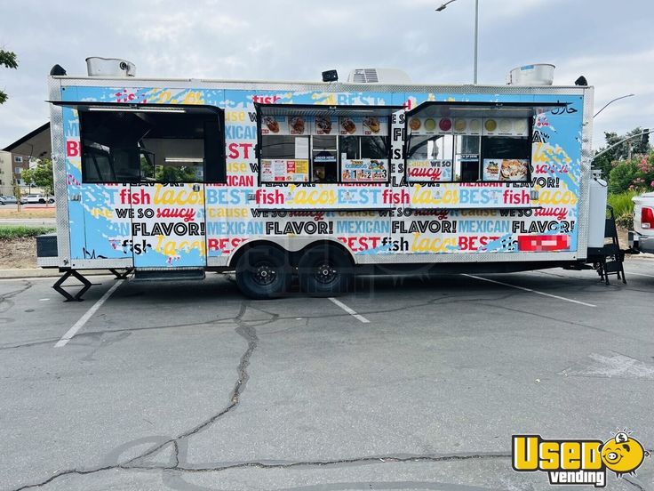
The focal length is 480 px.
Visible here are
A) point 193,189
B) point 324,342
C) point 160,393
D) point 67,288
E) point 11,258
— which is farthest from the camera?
point 11,258

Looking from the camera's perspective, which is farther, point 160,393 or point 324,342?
point 324,342

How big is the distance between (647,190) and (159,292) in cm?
2379

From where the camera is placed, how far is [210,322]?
6789 mm

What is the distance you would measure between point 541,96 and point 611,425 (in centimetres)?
619

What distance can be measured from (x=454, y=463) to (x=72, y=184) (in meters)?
6.89

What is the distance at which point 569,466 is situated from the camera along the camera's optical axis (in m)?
3.16

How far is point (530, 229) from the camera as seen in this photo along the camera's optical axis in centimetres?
843

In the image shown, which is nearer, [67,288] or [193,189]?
[193,189]

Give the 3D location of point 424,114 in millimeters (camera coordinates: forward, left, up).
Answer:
(8031, -1622, 2185)

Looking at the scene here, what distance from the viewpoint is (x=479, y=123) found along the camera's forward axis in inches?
321

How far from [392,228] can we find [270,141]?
8.17ft

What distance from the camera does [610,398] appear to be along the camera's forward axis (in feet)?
13.6

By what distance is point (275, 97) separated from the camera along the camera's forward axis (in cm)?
776

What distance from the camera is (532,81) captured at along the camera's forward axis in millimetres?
8273

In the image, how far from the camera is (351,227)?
26.7 ft

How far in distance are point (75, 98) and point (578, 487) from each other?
7.96 metres

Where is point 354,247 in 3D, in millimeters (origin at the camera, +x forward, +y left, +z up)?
(8172, -460, -38)

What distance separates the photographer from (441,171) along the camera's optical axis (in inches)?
320

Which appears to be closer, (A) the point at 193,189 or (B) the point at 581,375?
(B) the point at 581,375

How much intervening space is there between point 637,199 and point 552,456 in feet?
27.8

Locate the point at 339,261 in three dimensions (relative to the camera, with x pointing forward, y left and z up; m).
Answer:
(8.33, -0.22, -0.27)

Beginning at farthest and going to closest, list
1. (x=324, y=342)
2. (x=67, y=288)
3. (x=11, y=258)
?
(x=11, y=258)
(x=67, y=288)
(x=324, y=342)
